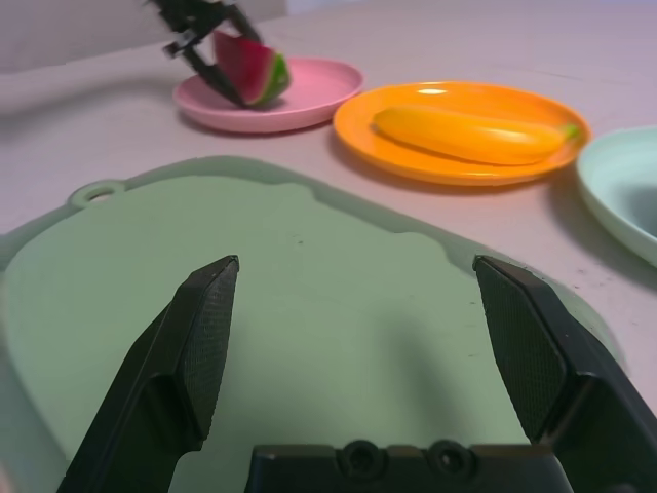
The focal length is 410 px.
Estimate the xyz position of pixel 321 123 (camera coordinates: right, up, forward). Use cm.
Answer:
(-0.1, 11.9, 39.2)

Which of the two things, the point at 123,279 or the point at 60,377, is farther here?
the point at 123,279

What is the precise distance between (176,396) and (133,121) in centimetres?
40.8

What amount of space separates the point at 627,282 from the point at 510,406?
11.2 centimetres

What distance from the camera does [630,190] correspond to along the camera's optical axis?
268 mm

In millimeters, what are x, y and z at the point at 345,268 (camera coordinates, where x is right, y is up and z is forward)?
(12, -12, 223)

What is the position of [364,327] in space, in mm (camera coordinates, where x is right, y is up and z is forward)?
(20, -38, 190)

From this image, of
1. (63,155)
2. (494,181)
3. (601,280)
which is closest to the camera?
(601,280)

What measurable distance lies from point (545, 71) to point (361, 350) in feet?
1.49

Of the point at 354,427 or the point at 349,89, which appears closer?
the point at 354,427

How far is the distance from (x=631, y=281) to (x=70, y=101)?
56.5 centimetres

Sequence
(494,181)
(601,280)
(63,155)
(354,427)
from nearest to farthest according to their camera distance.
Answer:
(354,427), (601,280), (494,181), (63,155)

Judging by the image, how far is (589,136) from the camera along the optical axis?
0.985ft

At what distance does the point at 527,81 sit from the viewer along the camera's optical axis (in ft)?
1.47

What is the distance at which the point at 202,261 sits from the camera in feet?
0.76

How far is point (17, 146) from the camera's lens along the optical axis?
37.9 cm

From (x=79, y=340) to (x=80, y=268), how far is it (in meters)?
0.06

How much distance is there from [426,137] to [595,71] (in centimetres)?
29.8

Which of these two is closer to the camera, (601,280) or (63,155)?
(601,280)

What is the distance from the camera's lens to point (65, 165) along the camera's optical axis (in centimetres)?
34.4

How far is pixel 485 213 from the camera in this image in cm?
26.5

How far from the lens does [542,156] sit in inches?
11.44

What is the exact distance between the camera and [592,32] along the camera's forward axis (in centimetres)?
58.6
